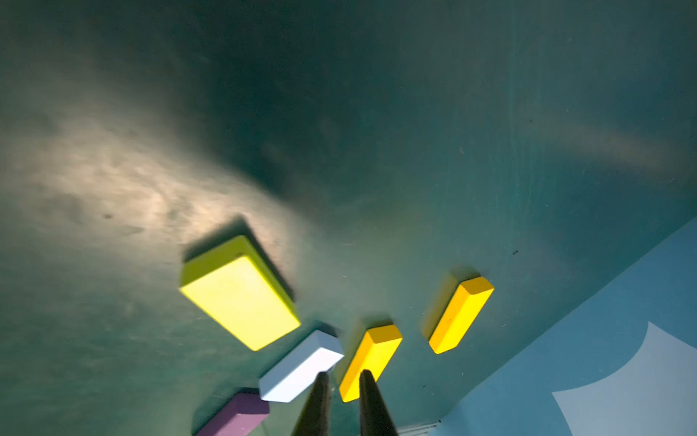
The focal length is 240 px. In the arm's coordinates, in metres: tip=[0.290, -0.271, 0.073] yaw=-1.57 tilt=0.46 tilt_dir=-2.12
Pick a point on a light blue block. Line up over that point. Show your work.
Light blue block: pixel (302, 367)
Going straight down, the gripper lands at: (304, 262)
Gap right in the image ≈ -0.015 m
Gap up in the image ≈ -0.081 m
Image right, in the arm's axes = (cos(yaw), sin(yaw)) = (cos(-1.57), sin(-1.57)) = (0.001, -1.000)
Image up, in the arm's axes = (-sin(yaw), cos(yaw)) = (1.000, 0.001)
Move = gap right · image right + gap up · image up = -0.015 · (0.001, -1.000) + (-0.081) · (1.000, 0.001) = (-0.081, 0.015) m
New position = tip + move = (0.290, -0.271) + (-0.081, 0.015) = (0.209, -0.256) m
Distance to move = √((-0.081)² + 0.015²) = 0.082 m
Lined up before moving (within 0.02 m)? 0.082 ≥ 0.02, so no
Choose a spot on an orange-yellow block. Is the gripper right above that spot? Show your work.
Orange-yellow block: pixel (371, 360)
Going straight down, the gripper lands at: (304, 262)
Gap right in the image ≈ 0.041 m
Gap up in the image ≈ -0.114 m
Image right, in the arm's axes = (cos(yaw), sin(yaw)) = (cos(-1.57), sin(-1.57)) = (0.001, -1.000)
Image up, in the arm's axes = (-sin(yaw), cos(yaw)) = (1.000, 0.001)
Move = gap right · image right + gap up · image up = 0.041 · (0.001, -1.000) + (-0.114) · (1.000, 0.001) = (-0.114, -0.041) m
New position = tip + move = (0.290, -0.271) + (-0.114, -0.041) = (0.176, -0.312) m
Distance to move = √((-0.114)² + (-0.041)²) = 0.121 m
Lined up (within 0.02 m)? 0.121 ≥ 0.02, so no
